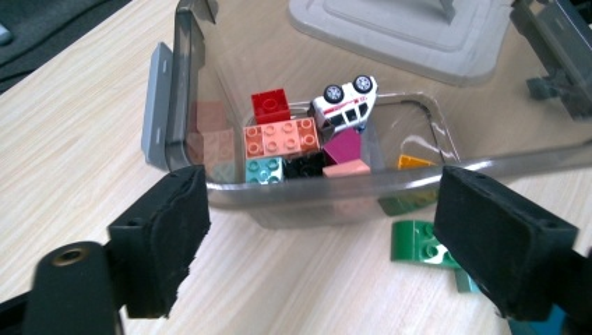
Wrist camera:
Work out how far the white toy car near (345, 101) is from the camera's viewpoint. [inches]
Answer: about 10.2 in
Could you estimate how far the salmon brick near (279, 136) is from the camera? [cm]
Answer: about 26.7 cm
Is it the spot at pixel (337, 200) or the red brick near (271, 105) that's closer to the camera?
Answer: the spot at pixel (337, 200)
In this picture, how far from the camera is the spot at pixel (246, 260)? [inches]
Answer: about 9.8 in
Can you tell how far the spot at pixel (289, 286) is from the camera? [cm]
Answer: about 23.8 cm
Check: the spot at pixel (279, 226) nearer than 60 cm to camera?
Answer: yep
